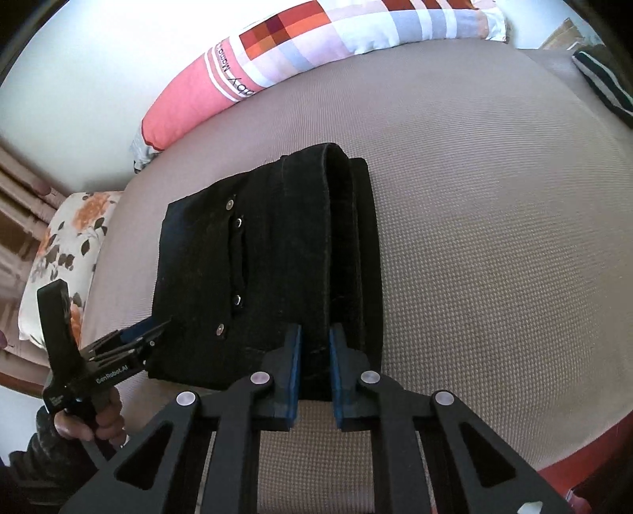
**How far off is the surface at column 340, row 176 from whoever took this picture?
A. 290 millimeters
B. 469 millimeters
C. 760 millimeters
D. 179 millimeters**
D. 179 millimeters

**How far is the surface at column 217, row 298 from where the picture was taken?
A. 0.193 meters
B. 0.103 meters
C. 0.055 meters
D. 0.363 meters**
A. 0.193 meters

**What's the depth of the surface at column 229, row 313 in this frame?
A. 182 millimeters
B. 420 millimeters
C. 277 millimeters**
A. 182 millimeters

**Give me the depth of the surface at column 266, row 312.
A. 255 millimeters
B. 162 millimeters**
B. 162 millimeters

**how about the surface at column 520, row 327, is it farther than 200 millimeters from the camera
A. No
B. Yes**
A. No

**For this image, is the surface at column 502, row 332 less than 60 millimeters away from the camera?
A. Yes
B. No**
B. No

